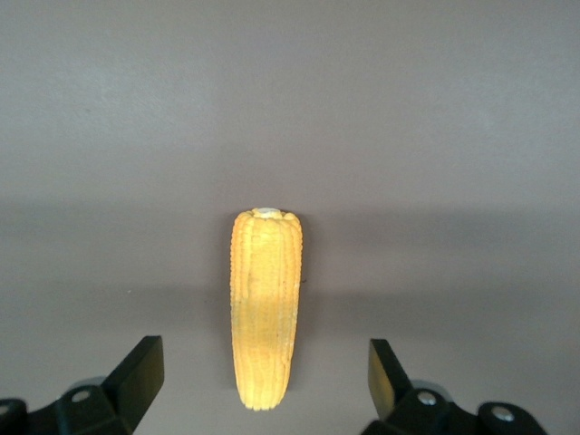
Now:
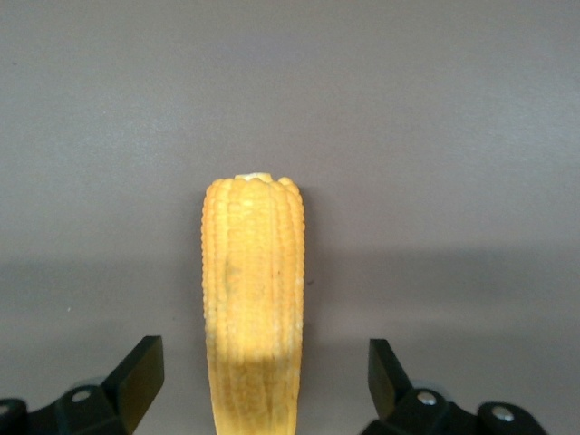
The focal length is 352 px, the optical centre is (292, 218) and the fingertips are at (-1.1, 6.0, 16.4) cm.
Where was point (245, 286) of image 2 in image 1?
[261, 290]
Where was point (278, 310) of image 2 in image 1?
[282, 305]
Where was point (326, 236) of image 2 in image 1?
[317, 249]
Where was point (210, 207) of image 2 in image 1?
[238, 235]
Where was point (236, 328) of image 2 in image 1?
[254, 316]
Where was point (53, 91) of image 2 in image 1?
[116, 135]
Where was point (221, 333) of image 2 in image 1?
[243, 318]
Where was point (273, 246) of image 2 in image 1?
[280, 265]
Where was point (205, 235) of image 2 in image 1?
[234, 253]
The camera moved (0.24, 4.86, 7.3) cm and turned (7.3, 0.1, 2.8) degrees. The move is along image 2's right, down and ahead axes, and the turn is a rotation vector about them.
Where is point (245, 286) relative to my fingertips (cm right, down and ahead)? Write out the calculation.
Match in image 1: (261, 290)
Lens distortion: small
With the camera's turn undone = (261, 290) rotated by (-7.3, -0.1, -2.8) degrees = (264, 340)
Parallax in y = 340 - 286 = 54 px
Pixels from centre = 340 - 218 = 122 px
Depth = (focal length * move down - pixels from centre * move ahead) / parallax = (352 * 4.86 - 122 * 7.3) / 54 = (1710.72 - 890.6) / 54 = 820.12 / 54 = 15.2 cm
Right of the camera = (x - centre x) * depth / focal length = (245 - 292) * 15.2 / 352 = -2.0 cm
Down from the camera = (y - centre y) * depth / focal length = (286 - 218) * 15.2 / 352 = 2.9 cm
From the fingertips = (right, down, depth) - fingertips = (-2.0, 2.9, 15.2) - (-1.1, 6.0, 16.4) = (-0.9, -3.1, -1.2) cm
Is that point where the fingertips would close? no
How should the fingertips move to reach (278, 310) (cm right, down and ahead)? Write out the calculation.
Match in image 1: (282, 305)
Lens distortion: small
With the camera's turn undone = (282, 305) rotated by (-7.3, -0.1, -2.8) degrees = (287, 355)
Parallax in y = 355 - 310 = 45 px
Pixels from centre = 355 - 218 = 137 px
Depth = (focal length * move down - pixels from centre * move ahead) / parallax = (352 * 4.86 - 137 * 7.3) / 45 = (1710.72 - 1000.1) / 45 = 710.62 / 45 = 15.8 cm
Right of the camera = (x - centre x) * depth / focal length = (278 - 292) * 15.8 / 352 = -0.6 cm
Down from the camera = (y - centre y) * depth / focal length = (310 - 218) * 15.8 / 352 = 4.1 cm
From the fingertips = (right, down, depth) - fingertips = (-0.6, 4.1, 15.8) - (-1.1, 6.0, 16.4) = (0.5, -1.9, -0.6) cm
Is that point where the fingertips would close? no
